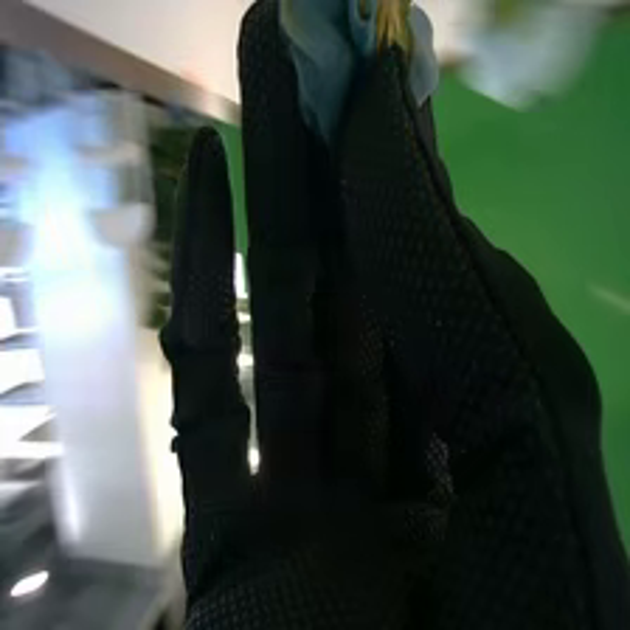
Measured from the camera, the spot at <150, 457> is 8.5 ft away.
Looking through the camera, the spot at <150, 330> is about 8.1 ft away.
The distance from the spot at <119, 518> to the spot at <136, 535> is 0.5 ft.
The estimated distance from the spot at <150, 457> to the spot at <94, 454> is 1.7 ft.
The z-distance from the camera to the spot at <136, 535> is 8.8 ft.
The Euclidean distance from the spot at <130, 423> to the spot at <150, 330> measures 1.6 ft.
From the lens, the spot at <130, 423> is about 8.4 ft away.
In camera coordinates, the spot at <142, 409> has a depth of 8.3 ft.
